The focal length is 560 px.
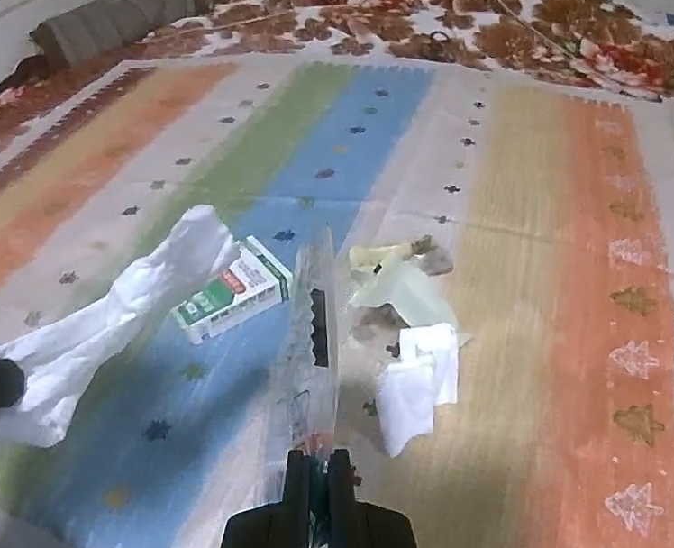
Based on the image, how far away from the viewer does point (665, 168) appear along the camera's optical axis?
0.617 metres

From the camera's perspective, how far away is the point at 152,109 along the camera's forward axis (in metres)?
0.837

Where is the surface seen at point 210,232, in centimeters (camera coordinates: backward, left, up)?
(-20.9, 4.8, 1.6)

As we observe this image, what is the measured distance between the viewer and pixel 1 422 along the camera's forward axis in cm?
19.0

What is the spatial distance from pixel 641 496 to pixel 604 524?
37 millimetres

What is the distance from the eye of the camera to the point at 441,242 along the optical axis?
0.517m

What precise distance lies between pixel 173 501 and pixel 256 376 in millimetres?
116

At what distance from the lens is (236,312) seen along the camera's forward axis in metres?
0.447

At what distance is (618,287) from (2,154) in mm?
908

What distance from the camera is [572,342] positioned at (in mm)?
415

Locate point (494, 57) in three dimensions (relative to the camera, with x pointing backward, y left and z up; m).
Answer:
(-0.913, -0.281, 0.391)

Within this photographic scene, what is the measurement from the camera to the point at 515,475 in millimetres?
328

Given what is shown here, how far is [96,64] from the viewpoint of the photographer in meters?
1.066

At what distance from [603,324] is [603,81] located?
0.596 meters

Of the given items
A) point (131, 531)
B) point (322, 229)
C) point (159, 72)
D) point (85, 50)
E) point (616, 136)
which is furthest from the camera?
point (85, 50)

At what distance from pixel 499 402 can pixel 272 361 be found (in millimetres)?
173

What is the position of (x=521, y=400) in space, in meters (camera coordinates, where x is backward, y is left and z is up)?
(-0.375, -0.133, -0.088)

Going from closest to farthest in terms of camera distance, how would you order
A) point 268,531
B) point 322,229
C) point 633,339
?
1. point 268,531
2. point 633,339
3. point 322,229

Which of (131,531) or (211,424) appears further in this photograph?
(211,424)

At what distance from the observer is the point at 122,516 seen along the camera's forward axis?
0.322 m

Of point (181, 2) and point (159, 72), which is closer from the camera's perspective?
point (159, 72)

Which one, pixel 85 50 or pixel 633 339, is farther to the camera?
pixel 85 50

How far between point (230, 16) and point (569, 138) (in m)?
0.815
